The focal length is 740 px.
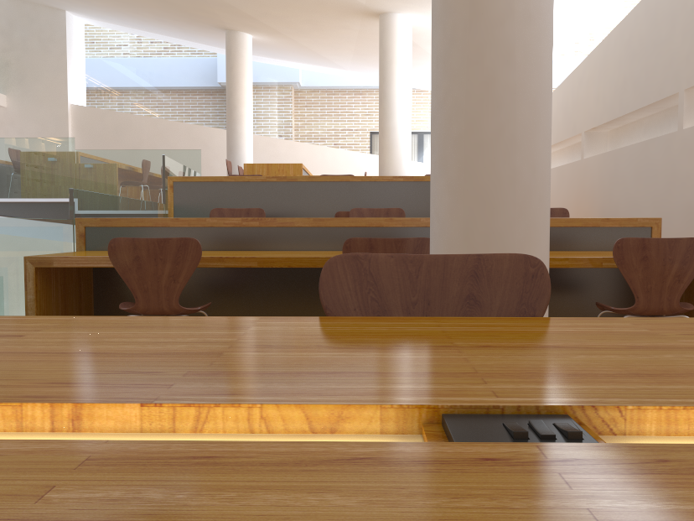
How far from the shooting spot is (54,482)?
0.37 meters

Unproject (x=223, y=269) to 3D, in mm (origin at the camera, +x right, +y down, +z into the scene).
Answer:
(-670, 50, 4022)

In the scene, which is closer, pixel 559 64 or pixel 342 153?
pixel 559 64

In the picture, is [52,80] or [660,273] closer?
[660,273]

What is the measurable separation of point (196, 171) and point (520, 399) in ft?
30.1

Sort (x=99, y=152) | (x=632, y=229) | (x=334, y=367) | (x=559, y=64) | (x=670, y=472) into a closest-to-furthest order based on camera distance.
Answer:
(x=670, y=472), (x=334, y=367), (x=632, y=229), (x=559, y=64), (x=99, y=152)

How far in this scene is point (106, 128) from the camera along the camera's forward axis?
45.5ft

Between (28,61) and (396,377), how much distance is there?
14844 mm

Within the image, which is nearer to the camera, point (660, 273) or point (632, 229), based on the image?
point (660, 273)

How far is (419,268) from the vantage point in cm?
127

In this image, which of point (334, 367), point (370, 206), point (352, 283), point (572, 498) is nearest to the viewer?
point (572, 498)

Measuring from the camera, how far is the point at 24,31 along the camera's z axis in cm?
1369

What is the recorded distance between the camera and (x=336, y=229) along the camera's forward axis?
13.3ft

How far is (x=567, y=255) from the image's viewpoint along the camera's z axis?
3418 millimetres

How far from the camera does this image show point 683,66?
4994mm

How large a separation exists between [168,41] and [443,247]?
1266 centimetres

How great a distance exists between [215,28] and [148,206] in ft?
22.6

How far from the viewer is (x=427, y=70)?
41.8ft

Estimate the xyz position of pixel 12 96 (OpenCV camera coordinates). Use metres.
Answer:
(-6.17, -3.03, 13.75)

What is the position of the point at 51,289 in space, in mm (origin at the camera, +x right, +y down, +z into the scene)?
(-1390, 138, 3489)

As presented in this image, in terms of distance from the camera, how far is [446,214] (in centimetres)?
259

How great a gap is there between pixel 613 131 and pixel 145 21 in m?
8.91

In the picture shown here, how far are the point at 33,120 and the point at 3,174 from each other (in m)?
4.77
